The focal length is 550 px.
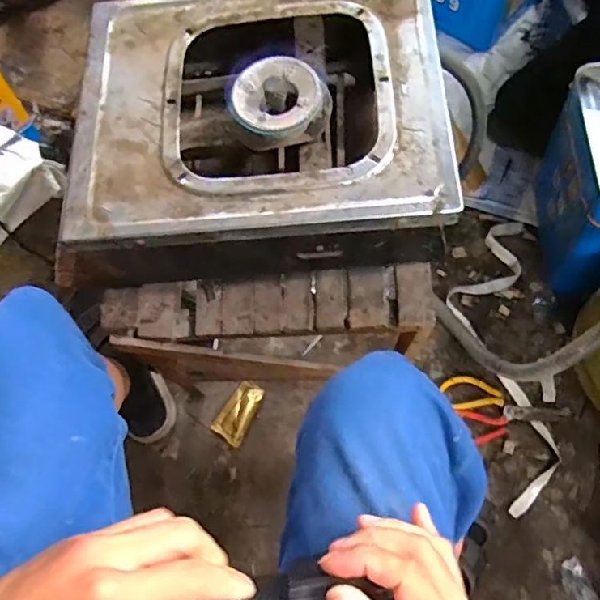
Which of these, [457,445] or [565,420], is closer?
[457,445]

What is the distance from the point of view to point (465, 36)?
1.072 meters

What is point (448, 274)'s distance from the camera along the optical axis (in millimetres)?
928

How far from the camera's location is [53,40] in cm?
120.2

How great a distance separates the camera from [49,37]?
47.32 inches

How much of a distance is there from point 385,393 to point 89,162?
32.4 centimetres

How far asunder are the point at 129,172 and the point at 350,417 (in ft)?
0.940

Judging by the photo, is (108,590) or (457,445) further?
(457,445)

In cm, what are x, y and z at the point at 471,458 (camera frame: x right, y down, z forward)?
(13.3, 12.3, 41.6)

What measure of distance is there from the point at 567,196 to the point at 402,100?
44.6 centimetres

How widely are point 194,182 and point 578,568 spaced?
0.730m

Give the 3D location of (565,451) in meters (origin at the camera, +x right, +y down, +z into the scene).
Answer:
(0.398, 0.227, 0.800)

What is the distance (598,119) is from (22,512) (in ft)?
2.584

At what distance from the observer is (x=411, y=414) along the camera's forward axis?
1.297ft

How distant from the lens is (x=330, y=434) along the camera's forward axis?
0.388 meters

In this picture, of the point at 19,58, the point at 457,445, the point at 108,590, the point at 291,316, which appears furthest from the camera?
the point at 19,58

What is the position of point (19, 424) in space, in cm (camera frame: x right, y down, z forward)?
(-19.0, 8.5, 37.6)

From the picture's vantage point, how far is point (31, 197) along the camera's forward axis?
76.4 centimetres

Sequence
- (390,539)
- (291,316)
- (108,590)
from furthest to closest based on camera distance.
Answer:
(291,316) → (390,539) → (108,590)

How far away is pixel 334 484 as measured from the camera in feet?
1.209

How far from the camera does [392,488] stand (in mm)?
362

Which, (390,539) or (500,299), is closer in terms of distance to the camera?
(390,539)

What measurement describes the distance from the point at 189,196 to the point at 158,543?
28.7 centimetres
